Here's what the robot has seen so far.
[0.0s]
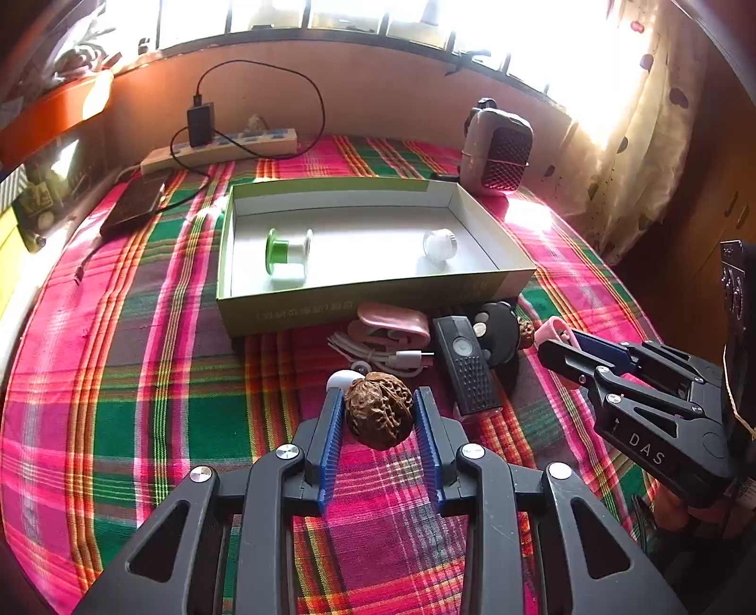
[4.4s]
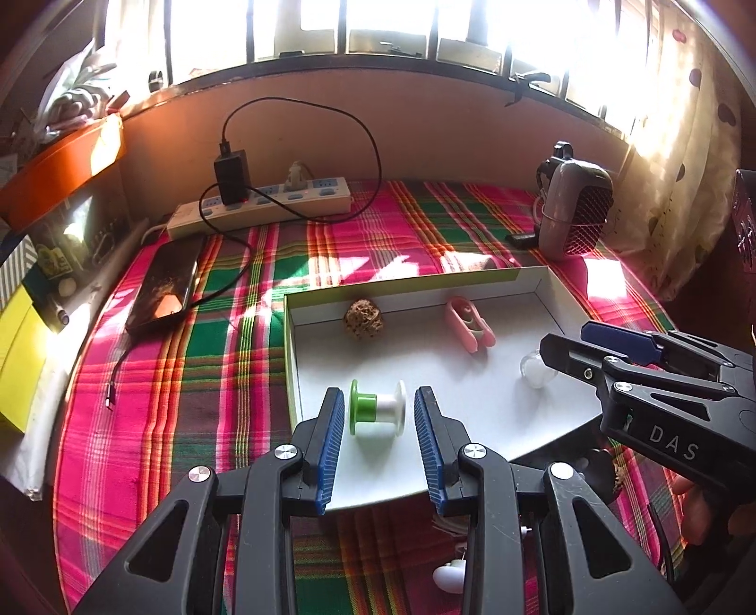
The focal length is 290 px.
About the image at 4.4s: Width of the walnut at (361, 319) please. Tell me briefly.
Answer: The walnut at (361, 319): about 2.8 centimeters.
